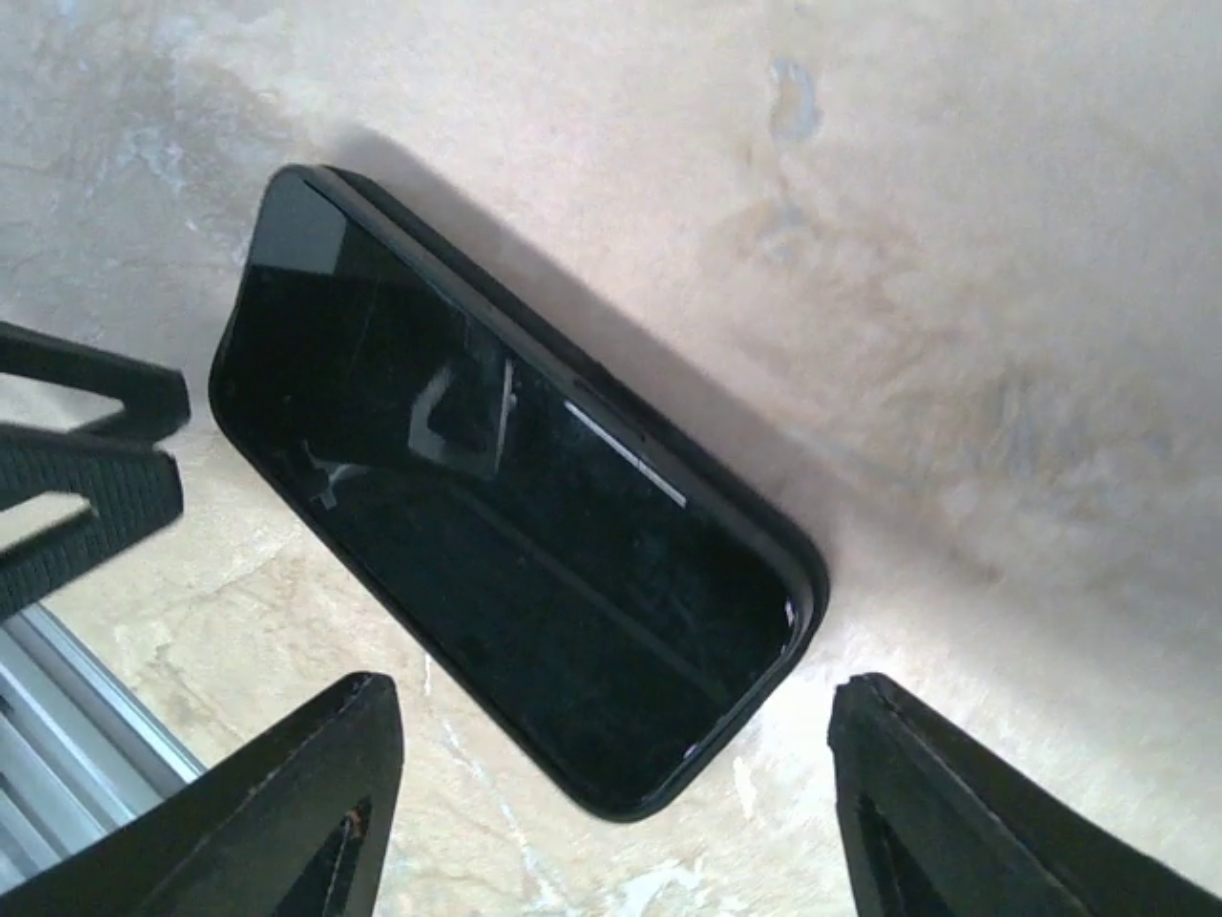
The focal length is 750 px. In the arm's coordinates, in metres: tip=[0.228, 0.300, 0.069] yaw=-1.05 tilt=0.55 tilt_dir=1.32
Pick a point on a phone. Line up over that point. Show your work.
Phone: pixel (575, 558)
Spot straight below the gripper: (717, 620)
Offset right in the picture ≈ -0.028 m
Offset up in the picture ≈ 0.009 m
Picture right, in the arm's axes = (cos(yaw), sin(yaw)) = (cos(-1.05), sin(-1.05)) = (0.498, -0.867)
Picture up, in the arm's axes = (-sin(yaw), cos(yaw)) = (0.867, 0.498)
Move = offset right × picture right + offset up × picture up = -0.028 × (0.498, -0.867) + 0.009 × (0.867, 0.498) = (-0.006, 0.029) m
Target = tip + move = (0.228, 0.300) + (-0.006, 0.029) = (0.222, 0.329) m
Length of the move = √((-0.006)² + 0.029²) = 0.030 m
Lined up to begin with (within 0.02 m)? 0.030 ≥ 0.02, so no
